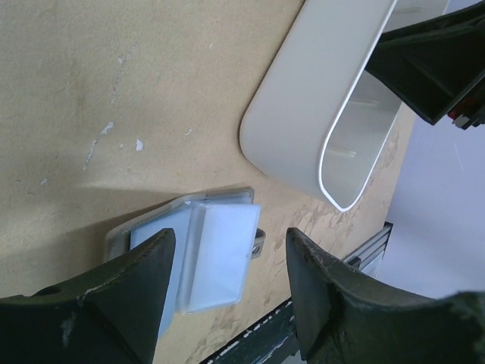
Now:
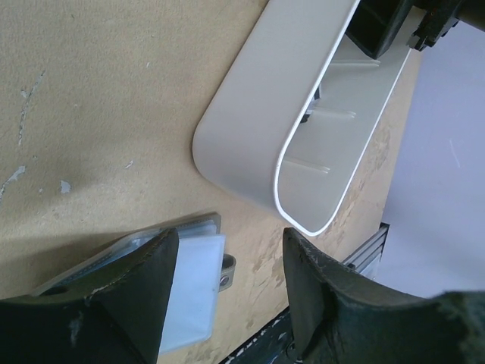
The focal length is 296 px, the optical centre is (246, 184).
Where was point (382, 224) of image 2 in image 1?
[386, 223]
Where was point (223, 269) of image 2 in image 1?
[256, 238]
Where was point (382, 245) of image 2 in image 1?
[385, 243]
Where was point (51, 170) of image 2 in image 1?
[131, 128]
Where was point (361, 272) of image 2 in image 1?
[365, 269]
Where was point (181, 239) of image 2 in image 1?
[225, 204]
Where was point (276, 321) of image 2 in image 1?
[289, 302]
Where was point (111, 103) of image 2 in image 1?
[180, 76]
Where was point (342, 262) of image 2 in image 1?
[348, 255]
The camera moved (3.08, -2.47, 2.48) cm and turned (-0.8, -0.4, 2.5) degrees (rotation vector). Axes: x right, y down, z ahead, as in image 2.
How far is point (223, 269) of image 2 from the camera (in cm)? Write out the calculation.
Same point in image 1: (256, 238)
Lens distortion: small
Corrected for the turn = (256, 238) rotated by (0.8, 0.4, -2.5) degrees = (260, 233)
Disparity in x = 260 - 223 = 37 px
Pixels from centre = 260 - 246 = 14 px
Depth = (focal length * move right - pixels from centre * move ahead) / disparity = (296 * 3.08 - 14 * 2.48) / 37 = (911.68 - 34.72) / 37 = 876.96 / 37 = 23.7 cm
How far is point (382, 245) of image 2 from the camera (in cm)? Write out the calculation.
Same point in image 1: (385, 243)
Lens distortion: small
Corrected for the turn = (385, 243) rotated by (0.8, 0.4, -2.5) degrees = (390, 233)
Disparity in y = 233 - 245 = -12 px
Pixels from centre = 233 - 184 = 49 px
Depth = (focal length * move down - pixels from centre * move ahead) / disparity = (296 * (-2.47) - 49 * 2.48) / (-12) = (-731.12 - 121.52) / (-12) = -852.64 / (-12) = 71.1 cm
